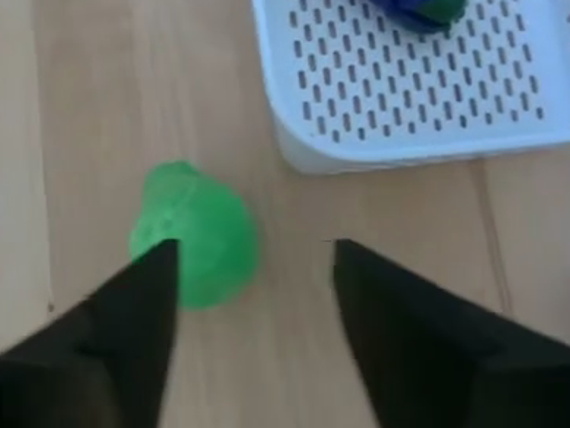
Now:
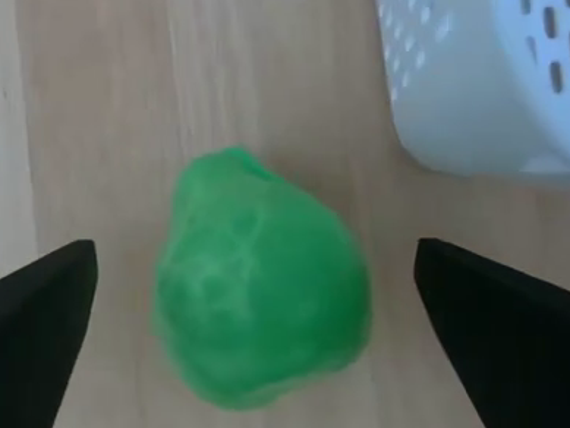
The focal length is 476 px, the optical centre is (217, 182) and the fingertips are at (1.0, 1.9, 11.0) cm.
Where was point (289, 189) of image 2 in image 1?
[210, 183]
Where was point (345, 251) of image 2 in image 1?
[243, 217]
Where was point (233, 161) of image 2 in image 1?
[177, 167]
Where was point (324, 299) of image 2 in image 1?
[228, 241]
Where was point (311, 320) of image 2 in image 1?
[224, 252]
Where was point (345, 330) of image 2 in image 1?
[245, 258]
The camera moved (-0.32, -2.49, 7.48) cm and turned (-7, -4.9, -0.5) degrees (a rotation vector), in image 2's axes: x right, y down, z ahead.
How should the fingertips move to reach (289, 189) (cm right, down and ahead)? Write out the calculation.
In image 1: (210, 183)
Lens distortion: small
Without the rotation = (210, 183) rotated by (7, 4.9, 0.5) degrees = (251, 125)
Disparity in y = 125 - 189 = -64 px
Pixels from centre = 125 - 182 = -57 px
Depth = (focal length * move down - pixels from centre * move ahead) / disparity = (476 * (-2.49) - (-57) * 7.48) / (-64) = (-1185.24 - (-426.36)) / (-64) = -758.88 / (-64) = 11.9 cm
Right of the camera = (x - centre x) * depth / focal length = (289 - 217) * 11.9 / 476 = 1.8 cm
Down from the camera = (y - centre y) * depth / focal length = (189 - 182) * 11.9 / 476 = 0.2 cm
Offset = (right, down, depth) - fingertips = (1.8, 0.2, 11.9) - (1.0, 1.9, 11.0) = (0.8, -1.7, 0.9) cm
Between the fingers? maybe
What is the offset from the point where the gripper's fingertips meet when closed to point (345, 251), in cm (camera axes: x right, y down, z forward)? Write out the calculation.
In image 1: (243, 217)
Lens distortion: small
Without the rotation = (243, 217) rotated by (7, 4.9, 0.5) degrees = (284, 159)
Disparity in y = 159 - 251 = -92 px
Pixels from centre = 159 - 182 = -23 px
Depth = (focal length * move down - pixels from centre * move ahead) / disparity = (476 * (-2.49) - (-23) * 7.48) / (-92) = (-1185.24 - (-172.04)) / (-92) = -1013.2 / (-92) = 11.0 cm
Right of the camera = (x - centre x) * depth / focal length = (345 - 217) * 11.0 / 476 = 3.0 cm
Down from the camera = (y - centre y) * depth / focal length = (251 - 182) * 11.0 / 476 = 1.6 cm
Offset = (right, down, depth) - fingertips = (3.0, 1.6, 11.0) - (1.0, 1.9, 11.0) = (2.0, -0.3, 0.0) cm
Between the fingers? yes
